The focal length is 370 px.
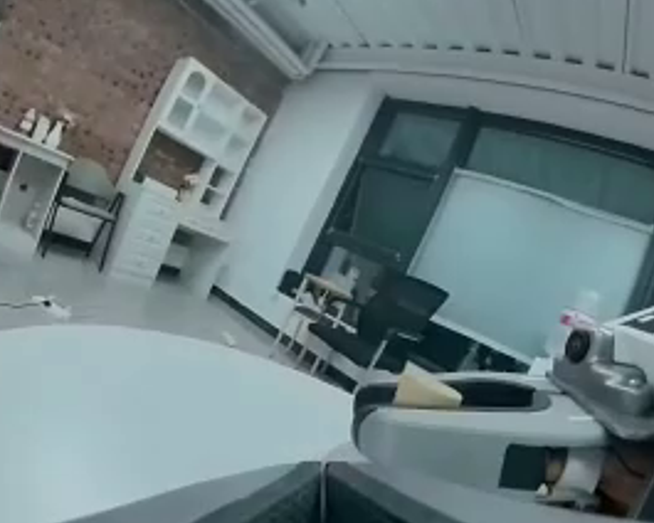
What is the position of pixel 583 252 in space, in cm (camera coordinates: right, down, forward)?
(188.8, -8.3, 244.9)

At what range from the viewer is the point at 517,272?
2682mm

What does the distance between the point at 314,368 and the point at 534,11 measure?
9.834 ft

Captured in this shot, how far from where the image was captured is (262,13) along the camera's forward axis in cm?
350.5

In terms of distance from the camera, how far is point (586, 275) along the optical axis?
241.0 cm

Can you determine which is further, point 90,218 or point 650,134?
point 90,218

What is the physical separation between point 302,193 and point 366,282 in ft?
3.447

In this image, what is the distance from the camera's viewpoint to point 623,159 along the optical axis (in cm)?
245.5

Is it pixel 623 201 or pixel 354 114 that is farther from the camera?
pixel 354 114

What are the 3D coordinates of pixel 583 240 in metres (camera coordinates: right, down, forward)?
(1.903, -0.176, 2.470)

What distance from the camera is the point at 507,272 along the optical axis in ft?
8.941

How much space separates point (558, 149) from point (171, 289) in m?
3.544

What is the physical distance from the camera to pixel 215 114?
333.2 centimetres

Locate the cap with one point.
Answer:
[423, 388]

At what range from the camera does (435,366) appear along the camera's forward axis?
2.766 meters

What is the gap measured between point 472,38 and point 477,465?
337.7cm

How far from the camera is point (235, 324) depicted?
3127 mm
